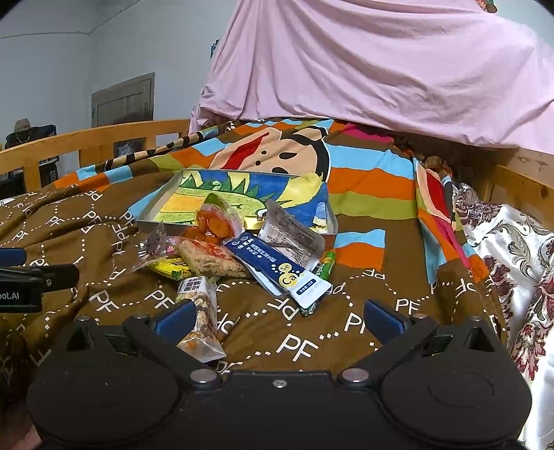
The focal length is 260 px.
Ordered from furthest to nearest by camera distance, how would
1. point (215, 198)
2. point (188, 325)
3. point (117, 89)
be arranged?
1. point (117, 89)
2. point (215, 198)
3. point (188, 325)

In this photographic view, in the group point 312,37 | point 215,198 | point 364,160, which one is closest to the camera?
point 215,198

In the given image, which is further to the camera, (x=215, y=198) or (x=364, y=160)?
(x=364, y=160)

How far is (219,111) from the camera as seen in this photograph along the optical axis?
35.34 inches

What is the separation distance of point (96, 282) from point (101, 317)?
0.242 ft

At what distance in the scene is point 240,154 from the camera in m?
0.670

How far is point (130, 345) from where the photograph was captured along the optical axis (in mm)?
73

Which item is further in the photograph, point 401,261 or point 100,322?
point 401,261

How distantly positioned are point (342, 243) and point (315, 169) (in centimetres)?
28.8

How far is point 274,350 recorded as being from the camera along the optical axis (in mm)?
221

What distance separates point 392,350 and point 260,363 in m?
0.168

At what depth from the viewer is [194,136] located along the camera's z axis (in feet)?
2.541

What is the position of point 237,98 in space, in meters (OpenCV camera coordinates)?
(-0.169, -0.565, 0.923)

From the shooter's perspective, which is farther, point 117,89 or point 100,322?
point 117,89

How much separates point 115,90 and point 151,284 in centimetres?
202.3

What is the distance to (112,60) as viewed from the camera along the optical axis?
4.500ft

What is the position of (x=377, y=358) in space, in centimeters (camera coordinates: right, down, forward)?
(2.7, 3.3, 6.2)

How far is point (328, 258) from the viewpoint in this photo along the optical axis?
363 millimetres

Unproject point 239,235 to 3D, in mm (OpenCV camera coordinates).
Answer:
(-59, -6, 373)

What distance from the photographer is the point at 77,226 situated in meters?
0.337

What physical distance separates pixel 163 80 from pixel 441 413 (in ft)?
5.871

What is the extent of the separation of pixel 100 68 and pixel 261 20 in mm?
1632

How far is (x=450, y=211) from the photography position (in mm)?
454
